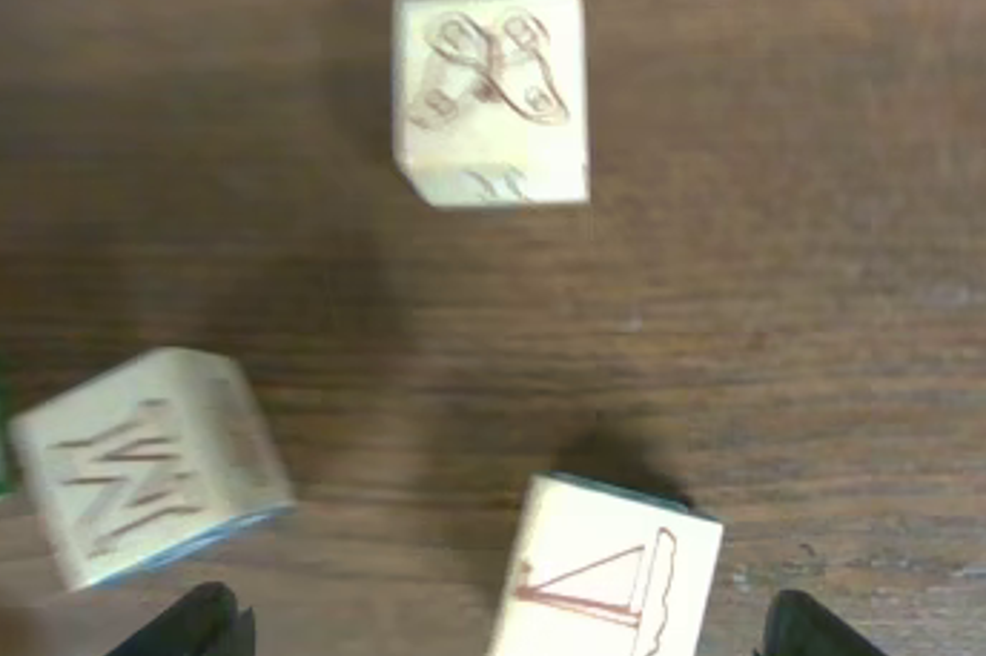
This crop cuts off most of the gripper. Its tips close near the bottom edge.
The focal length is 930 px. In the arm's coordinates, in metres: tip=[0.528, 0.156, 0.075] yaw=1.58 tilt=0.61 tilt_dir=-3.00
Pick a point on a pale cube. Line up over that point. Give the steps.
Pale cube: at (491, 93)
Where the gripper would land: (526, 579)
Gap right in the image ≈ -0.005 m
Gap up in the image ≈ 0.078 m
Image right, in the arm's axes = (cos(yaw), sin(yaw)) = (cos(1.58), sin(1.58)) = (-0.009, 1.000)
Image up, in the arm's axes = (-sin(yaw), cos(yaw)) = (-1.000, -0.009)
Move = gap right × image right + gap up × image up = -0.005 × (-0.009, 1.000) + 0.078 × (-1.000, -0.009) = (-0.078, -0.006) m
New position = tip + move = (0.528, 0.156) + (-0.078, -0.006) = (0.450, 0.150) m
Distance to move = √((-0.078)² + (-0.006)²) = 0.078 m
Lined up before the move (within 0.02 m)? 0.078 ≥ 0.02, so no
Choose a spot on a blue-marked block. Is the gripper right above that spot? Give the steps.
Blue-marked block: at (150, 465)
Where the gripper would land: (526, 579)
Gap right in the image ≈ -0.061 m
Gap up in the image ≈ 0.017 m
Image right, in the arm's axes = (cos(yaw), sin(yaw)) = (cos(1.58), sin(1.58)) = (-0.009, 1.000)
Image up, in the arm's axes = (-sin(yaw), cos(yaw)) = (-1.000, -0.009)
Move = gap right × image right + gap up × image up = -0.061 × (-0.009, 1.000) + 0.017 × (-1.000, -0.009) = (-0.016, -0.061) m
New position = tip + move = (0.528, 0.156) + (-0.016, -0.061) = (0.512, 0.095) m
Distance to move = √((-0.016)² + (-0.061)²) = 0.063 m
Lined up (within 0.02 m)? 0.063 ≥ 0.02, so no
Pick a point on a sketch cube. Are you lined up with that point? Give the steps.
Sketch cube: at (609, 594)
Where the gripper would land: (526, 579)
Gap right in the image ≈ 0.013 m
Gap up in the image ≈ -0.002 m
Image right, in the arm's axes = (cos(yaw), sin(yaw)) = (cos(1.58), sin(1.58)) = (-0.009, 1.000)
Image up, in the arm's axes = (-sin(yaw), cos(yaw)) = (-1.000, -0.009)
Move = gap right × image right + gap up × image up = 0.013 × (-0.009, 1.000) + (-0.002) × (-1.000, -0.009) = (0.002, 0.013) m
New position = tip + move = (0.528, 0.156) + (0.002, 0.013) = (0.530, 0.169) m
Distance to move = √(0.002² + 0.013²) = 0.013 m
Lined up (within 0.02 m)? 0.013 < 0.02, so yes
